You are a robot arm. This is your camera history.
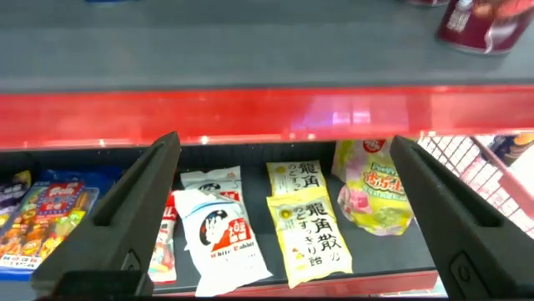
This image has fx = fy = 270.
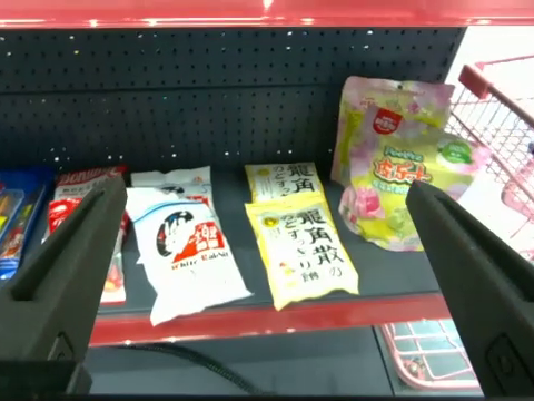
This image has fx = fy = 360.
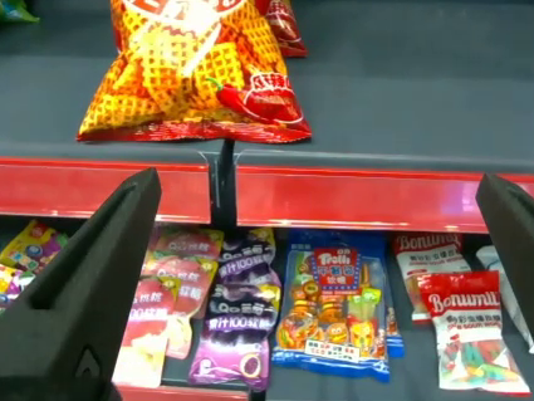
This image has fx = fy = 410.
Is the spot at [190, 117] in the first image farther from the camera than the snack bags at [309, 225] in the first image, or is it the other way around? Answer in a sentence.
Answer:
That would be the snack bags at [309, 225] in the first image.
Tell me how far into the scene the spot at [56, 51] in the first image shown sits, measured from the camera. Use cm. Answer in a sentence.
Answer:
It's about 24.2 cm away.
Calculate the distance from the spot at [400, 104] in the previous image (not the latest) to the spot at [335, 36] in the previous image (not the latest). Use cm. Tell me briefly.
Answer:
Around 14.2 cm, point to point.
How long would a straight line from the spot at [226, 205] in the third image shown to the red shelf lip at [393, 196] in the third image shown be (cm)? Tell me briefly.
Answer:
Estimated: 10.8 cm.
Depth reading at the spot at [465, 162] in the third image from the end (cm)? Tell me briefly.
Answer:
Roughly 49.7 cm from the viewpoint.
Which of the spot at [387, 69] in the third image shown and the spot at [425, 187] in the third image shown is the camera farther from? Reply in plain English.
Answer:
The spot at [387, 69] in the third image shown, I'd say.
